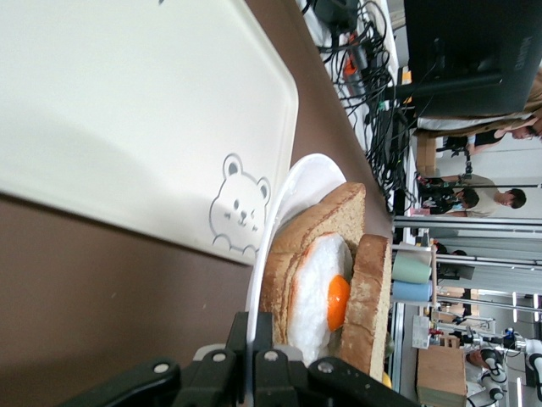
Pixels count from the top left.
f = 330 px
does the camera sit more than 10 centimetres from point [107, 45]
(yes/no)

yes

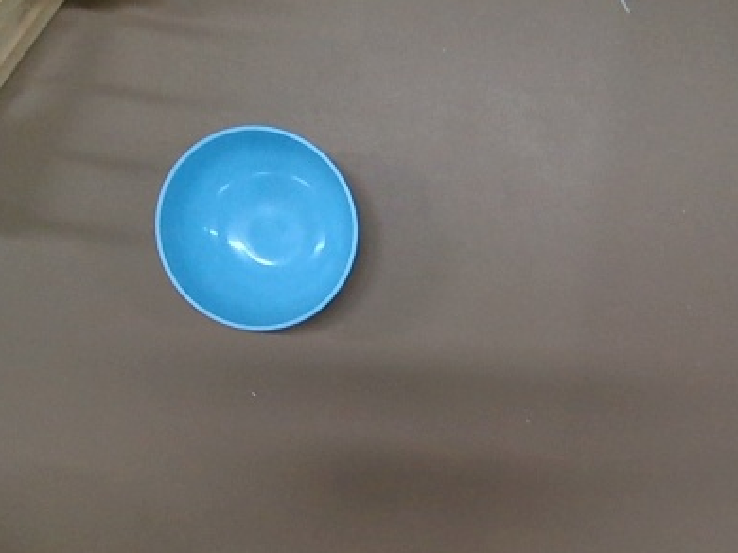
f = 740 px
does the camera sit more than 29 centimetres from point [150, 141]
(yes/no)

yes

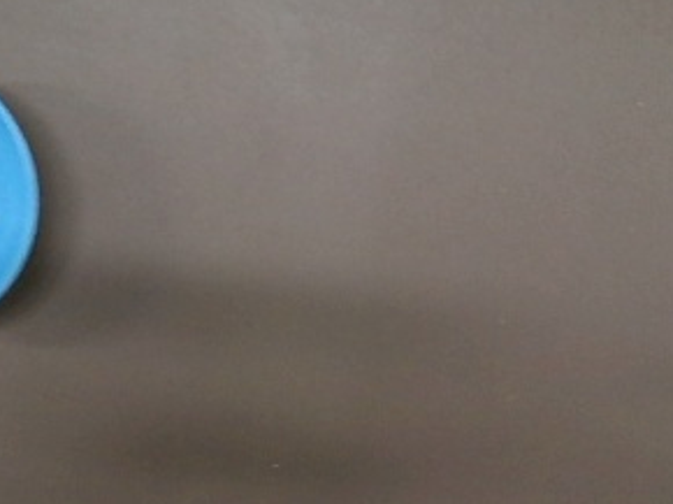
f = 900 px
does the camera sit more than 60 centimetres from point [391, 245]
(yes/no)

no

